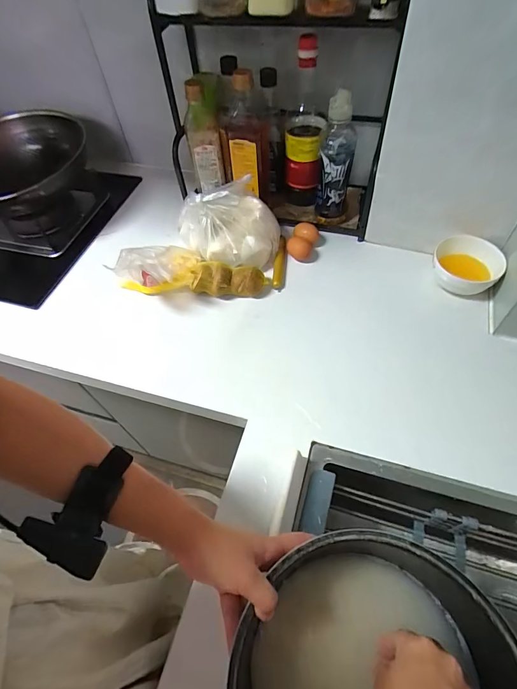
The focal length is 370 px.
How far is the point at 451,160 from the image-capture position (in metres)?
0.587

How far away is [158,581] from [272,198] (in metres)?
0.779

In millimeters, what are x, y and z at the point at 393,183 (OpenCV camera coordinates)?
(236, -283, 652)

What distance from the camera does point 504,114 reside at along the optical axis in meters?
0.503

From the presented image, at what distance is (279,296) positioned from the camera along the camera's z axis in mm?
699

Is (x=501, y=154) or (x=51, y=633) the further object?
(x=501, y=154)

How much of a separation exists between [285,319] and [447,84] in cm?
40.6

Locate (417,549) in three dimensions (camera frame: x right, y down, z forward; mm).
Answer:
(143, 184, 333)

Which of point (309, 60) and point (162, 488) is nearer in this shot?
point (162, 488)

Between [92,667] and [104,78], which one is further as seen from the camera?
[104,78]

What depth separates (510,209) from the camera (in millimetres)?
615

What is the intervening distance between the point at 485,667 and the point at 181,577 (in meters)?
0.434

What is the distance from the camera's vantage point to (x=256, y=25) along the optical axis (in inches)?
23.08

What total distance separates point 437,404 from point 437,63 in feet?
1.605

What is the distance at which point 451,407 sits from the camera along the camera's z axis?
62.6 centimetres

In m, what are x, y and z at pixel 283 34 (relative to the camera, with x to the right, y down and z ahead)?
(0.040, -0.511, 0.611)

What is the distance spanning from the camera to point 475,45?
42.8cm

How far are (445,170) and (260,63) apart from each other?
39.2 cm

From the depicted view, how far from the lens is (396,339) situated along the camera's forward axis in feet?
2.170

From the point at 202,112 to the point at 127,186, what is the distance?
1.185 feet

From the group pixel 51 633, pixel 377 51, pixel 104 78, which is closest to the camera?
pixel 51 633

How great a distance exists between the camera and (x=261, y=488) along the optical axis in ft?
1.673

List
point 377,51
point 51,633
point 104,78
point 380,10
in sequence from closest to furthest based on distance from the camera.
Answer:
point 51,633
point 380,10
point 377,51
point 104,78
